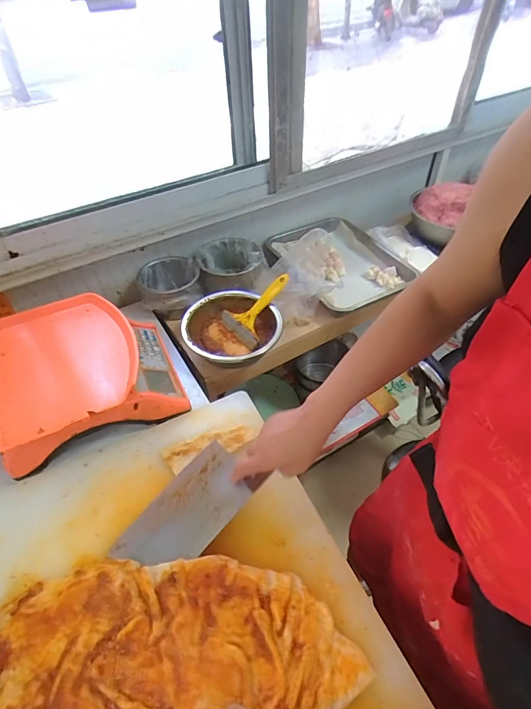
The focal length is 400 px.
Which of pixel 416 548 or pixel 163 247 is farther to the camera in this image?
pixel 163 247

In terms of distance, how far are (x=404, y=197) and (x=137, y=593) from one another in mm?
1141

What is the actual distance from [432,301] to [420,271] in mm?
538

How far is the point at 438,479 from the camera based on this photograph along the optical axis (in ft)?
1.245

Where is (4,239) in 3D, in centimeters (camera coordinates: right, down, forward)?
(-45.8, -20.2, 69.3)

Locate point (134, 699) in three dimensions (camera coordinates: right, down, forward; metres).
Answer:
(-0.142, 0.372, 0.426)

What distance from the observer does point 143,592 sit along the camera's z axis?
0.491m

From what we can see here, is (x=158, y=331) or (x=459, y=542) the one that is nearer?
(x=459, y=542)

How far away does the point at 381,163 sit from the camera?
39.24 inches

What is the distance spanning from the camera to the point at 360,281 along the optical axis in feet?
3.117

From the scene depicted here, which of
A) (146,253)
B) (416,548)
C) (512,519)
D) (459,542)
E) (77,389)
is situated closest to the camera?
(512,519)

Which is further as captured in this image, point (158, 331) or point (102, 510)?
point (158, 331)

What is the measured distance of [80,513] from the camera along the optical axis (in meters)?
0.564

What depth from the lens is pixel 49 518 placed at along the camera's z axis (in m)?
0.561

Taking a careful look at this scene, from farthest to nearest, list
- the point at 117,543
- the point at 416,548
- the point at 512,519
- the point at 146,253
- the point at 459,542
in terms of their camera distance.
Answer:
1. the point at 146,253
2. the point at 117,543
3. the point at 416,548
4. the point at 459,542
5. the point at 512,519

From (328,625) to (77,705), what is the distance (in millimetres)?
285

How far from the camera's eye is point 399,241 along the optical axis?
3.315ft

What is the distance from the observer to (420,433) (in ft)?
4.770

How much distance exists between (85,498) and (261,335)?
17.03 inches

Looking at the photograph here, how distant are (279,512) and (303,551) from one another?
0.061 metres

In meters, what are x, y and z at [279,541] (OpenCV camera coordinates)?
(0.019, 0.256, 0.541)

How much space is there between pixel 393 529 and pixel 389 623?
271 millimetres

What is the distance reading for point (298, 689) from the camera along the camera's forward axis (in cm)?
42.9
